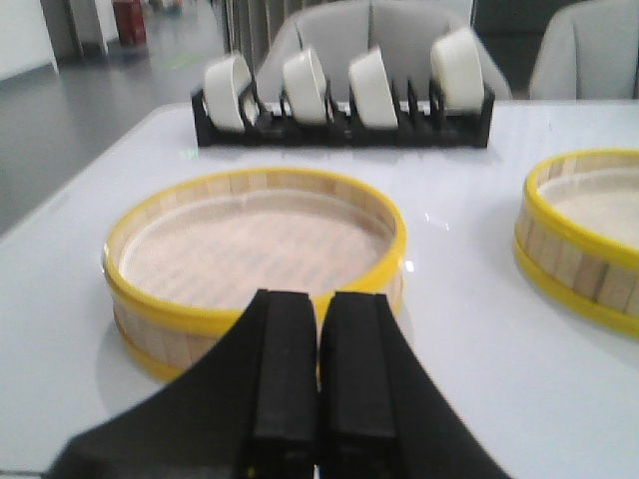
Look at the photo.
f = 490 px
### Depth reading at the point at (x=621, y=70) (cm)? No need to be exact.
That's 95 centimetres.

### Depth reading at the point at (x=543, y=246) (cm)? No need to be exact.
That's 38 centimetres.

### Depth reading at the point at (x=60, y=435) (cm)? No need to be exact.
That's 28 centimetres.

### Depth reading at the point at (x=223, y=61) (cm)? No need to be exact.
That's 68 centimetres.

